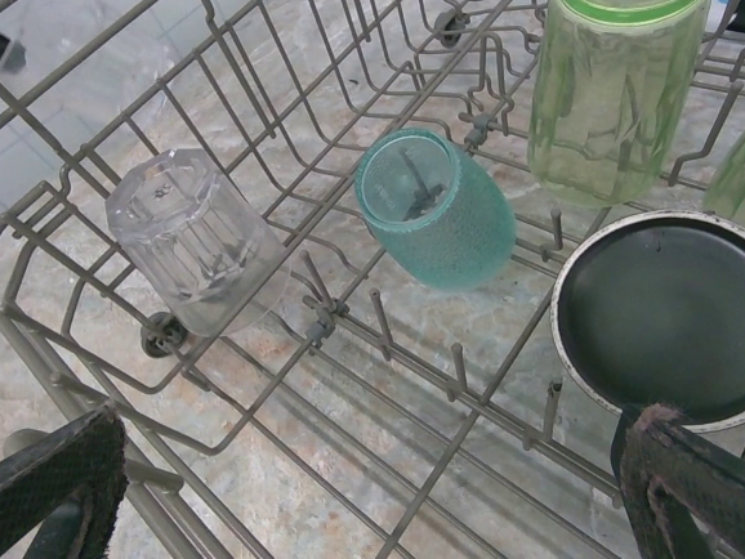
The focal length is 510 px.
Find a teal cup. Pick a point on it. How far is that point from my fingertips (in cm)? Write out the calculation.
Where the fingertips would meet: at (367, 434), depth ≈ 9.5 cm
Teal cup: at (437, 205), depth ≈ 23.8 cm
Forward = object depth − fingertip depth = 23.8 − 9.5 = 14.3 cm
Right of the fingertips ≈ 3.6 cm
Down from the fingertips ≈ -5.6 cm
Straight-line distance = √(forward² + right² + down²) = √(14.3² + 3.6² + (-5.6)²) = 15.8 cm
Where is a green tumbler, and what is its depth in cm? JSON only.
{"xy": [616, 57], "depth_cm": 22.2}
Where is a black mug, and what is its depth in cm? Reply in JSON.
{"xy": [661, 316], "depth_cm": 18.3}
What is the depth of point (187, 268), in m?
0.270
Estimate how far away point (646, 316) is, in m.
0.185
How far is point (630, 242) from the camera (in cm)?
19.2
